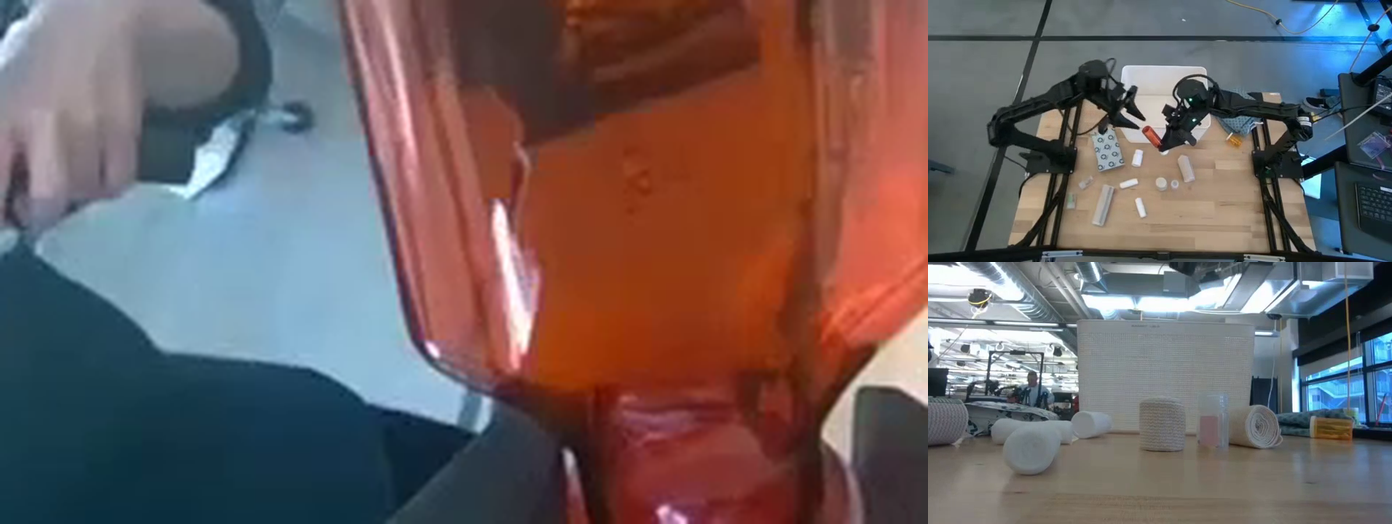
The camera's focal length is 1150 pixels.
From the lens, point (879, 112) is about 76 mm away.
Taking depth into account, point (780, 487) and point (879, 112) are 30 mm apart.
From where the picture was taken, point (285, 227) is about 3327 mm away.
